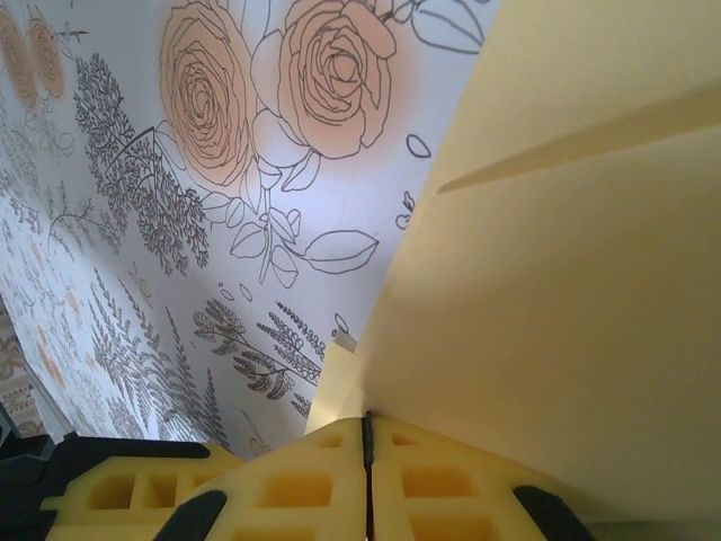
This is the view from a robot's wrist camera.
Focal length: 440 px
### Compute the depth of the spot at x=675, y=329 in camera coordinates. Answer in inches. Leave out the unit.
1.9

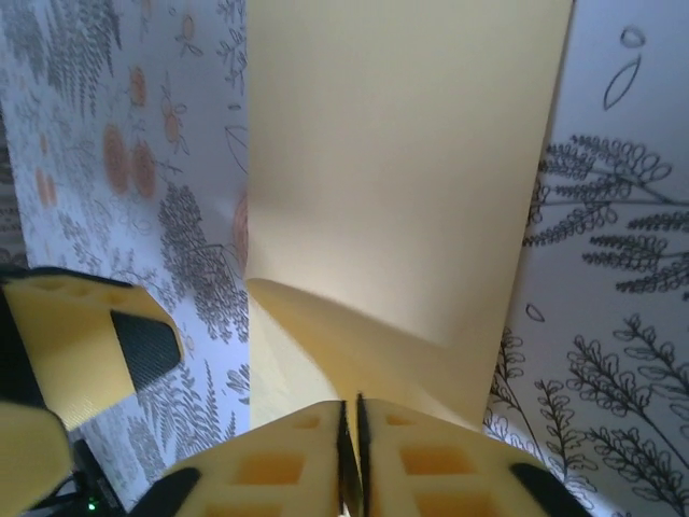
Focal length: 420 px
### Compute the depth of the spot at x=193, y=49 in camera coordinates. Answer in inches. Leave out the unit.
6.3

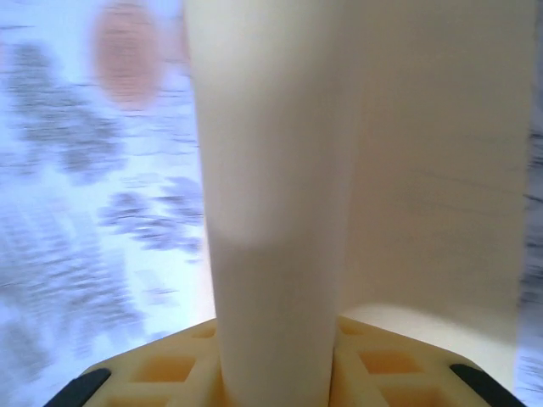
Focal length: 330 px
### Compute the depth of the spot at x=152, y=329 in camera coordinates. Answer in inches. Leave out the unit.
6.5

